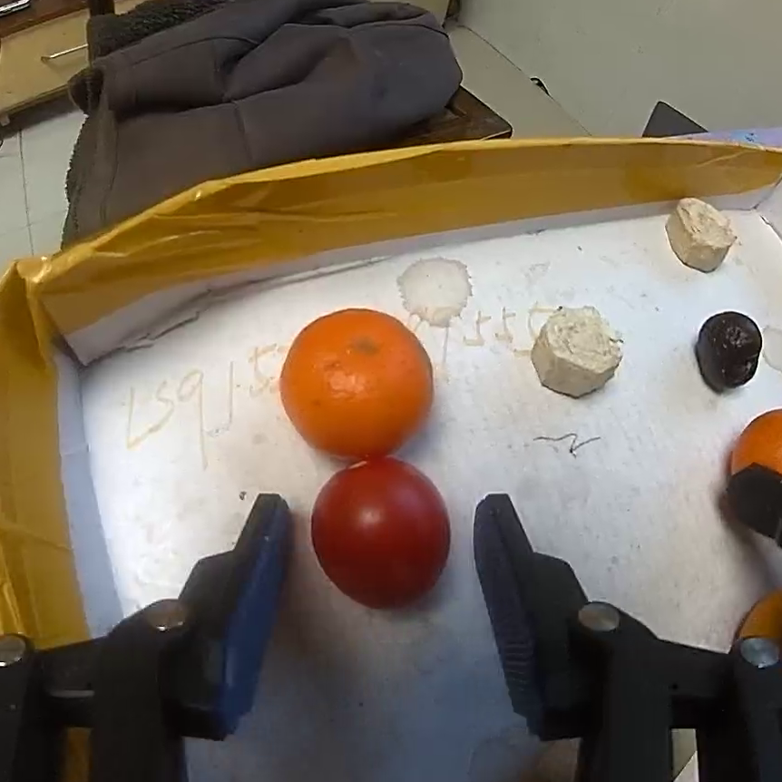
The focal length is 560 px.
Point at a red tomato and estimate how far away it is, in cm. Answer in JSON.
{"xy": [380, 532], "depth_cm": 10.3}
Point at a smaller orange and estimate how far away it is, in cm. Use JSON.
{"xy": [781, 445], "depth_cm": 13.2}
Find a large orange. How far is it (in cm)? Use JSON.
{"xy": [358, 382], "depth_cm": 11.4}
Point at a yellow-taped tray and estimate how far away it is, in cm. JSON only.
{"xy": [17, 375], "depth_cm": 10.0}
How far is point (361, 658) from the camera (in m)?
0.114
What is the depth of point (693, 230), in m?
0.181
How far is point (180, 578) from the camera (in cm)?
11.5
